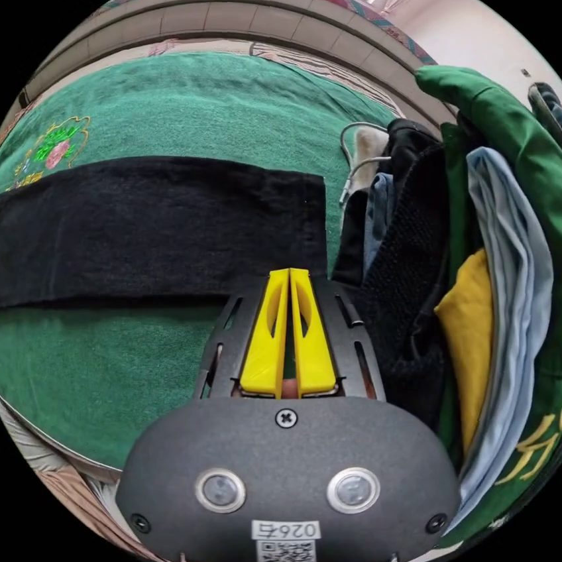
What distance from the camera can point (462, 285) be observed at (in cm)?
11.0

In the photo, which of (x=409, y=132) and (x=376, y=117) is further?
(x=376, y=117)

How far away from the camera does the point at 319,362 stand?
0.223ft

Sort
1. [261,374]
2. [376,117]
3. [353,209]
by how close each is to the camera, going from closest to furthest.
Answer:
[261,374]
[353,209]
[376,117]

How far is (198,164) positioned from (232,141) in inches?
3.42

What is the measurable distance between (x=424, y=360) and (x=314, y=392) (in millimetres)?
116

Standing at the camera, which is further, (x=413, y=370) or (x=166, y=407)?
(x=166, y=407)

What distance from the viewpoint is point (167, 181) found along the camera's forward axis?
230mm

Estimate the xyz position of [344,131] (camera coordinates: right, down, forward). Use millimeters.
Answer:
(138, -339, 328)

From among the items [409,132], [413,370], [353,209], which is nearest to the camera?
[413,370]

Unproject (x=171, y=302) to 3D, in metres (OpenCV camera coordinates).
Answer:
(-0.144, 0.028, 0.222)

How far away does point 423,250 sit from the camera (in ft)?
0.52

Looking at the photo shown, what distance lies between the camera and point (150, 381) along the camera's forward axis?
0.634 feet

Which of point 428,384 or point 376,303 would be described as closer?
point 428,384

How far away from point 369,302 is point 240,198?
0.23 meters

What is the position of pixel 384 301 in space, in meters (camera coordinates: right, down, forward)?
(0.107, 0.021, 0.175)

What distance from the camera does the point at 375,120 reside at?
0.43m

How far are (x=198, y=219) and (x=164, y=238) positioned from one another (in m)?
0.05

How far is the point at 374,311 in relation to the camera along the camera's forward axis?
174 mm

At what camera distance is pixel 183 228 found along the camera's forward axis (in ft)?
0.77

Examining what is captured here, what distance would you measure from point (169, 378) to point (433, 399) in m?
0.30

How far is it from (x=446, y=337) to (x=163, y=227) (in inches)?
13.77

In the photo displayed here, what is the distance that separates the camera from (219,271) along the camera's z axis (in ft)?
0.81
